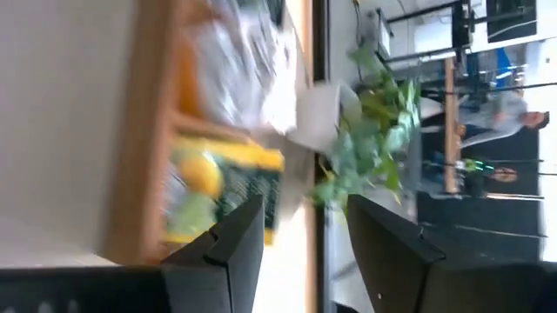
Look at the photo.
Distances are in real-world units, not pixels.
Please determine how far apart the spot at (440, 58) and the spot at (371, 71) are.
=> 2934 mm.
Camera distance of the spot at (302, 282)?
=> 358 mm.
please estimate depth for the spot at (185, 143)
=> 169 mm.
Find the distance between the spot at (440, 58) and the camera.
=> 2690 mm.
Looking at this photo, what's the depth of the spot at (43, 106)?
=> 145 mm.
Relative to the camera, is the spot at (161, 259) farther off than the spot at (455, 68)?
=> No.
